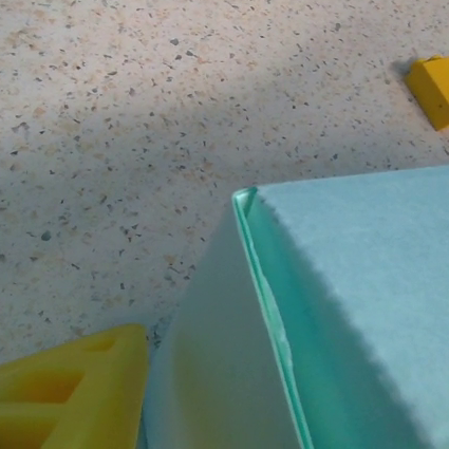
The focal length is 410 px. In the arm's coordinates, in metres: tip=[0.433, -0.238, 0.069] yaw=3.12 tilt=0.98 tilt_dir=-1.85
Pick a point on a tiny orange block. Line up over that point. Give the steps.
Tiny orange block: pixel (444, 92)
Going straight down, the gripper lands at: (213, 346)
Error right in the picture ~ 0.152 m
Error up in the picture ~ 0.145 m
Picture right, in the arm's axes = (cos(yaw), sin(yaw)) = (cos(3.12), sin(3.12)) = (-1.000, 0.022)
Picture up, in the arm's axes = (-sin(yaw), cos(yaw)) = (-0.022, -1.000)
Move = error right * picture right + error up * picture up = 0.152 * (-1.000, 0.022) + 0.145 * (-0.022, -1.000) = (-0.155, -0.142) m
Goal = tip + move = (0.433, -0.238) + (-0.155, -0.142) = (0.278, -0.380) m
Distance to move = sqrt((-0.155)**2 + (-0.142)**2) = 0.210 m
Lined up before the move (within 0.02 m)? 0.210 >= 0.02, so no
